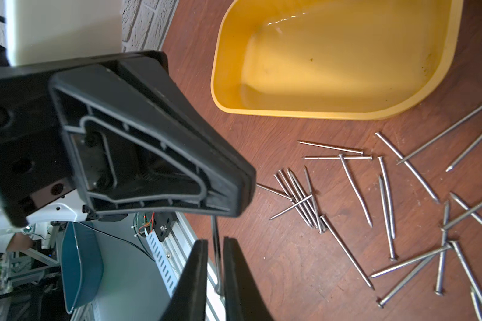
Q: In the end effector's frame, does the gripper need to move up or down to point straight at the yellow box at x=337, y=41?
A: Up
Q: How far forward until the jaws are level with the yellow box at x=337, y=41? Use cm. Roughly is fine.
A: 21cm
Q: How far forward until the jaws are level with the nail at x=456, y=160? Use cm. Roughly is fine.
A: 8cm
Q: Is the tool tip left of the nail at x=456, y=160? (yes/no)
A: Yes
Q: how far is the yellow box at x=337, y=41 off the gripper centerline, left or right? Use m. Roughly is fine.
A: Right 0.14m
